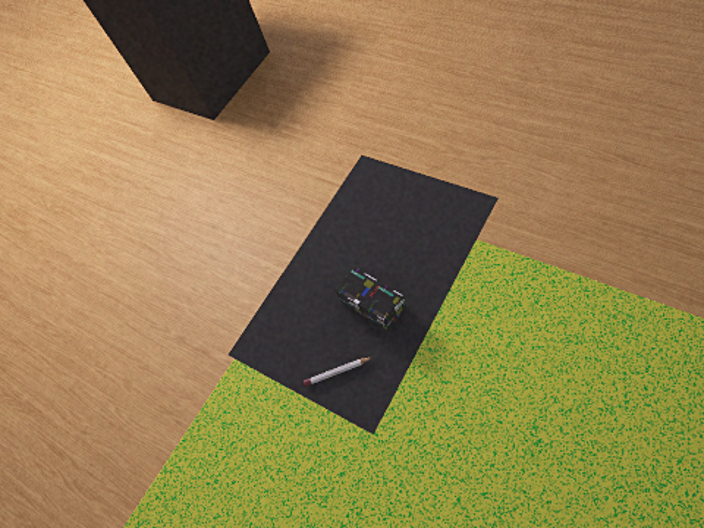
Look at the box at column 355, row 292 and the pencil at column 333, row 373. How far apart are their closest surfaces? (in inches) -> 1.7 inches
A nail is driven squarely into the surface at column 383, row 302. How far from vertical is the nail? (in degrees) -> 1°
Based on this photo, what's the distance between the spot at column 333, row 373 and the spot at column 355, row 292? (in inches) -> 4.7 inches
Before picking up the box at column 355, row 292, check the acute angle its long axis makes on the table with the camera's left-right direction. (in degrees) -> 38°
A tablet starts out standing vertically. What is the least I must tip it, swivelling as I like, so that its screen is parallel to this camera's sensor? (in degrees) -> 58°
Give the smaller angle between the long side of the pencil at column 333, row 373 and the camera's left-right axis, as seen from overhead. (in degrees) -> 18°
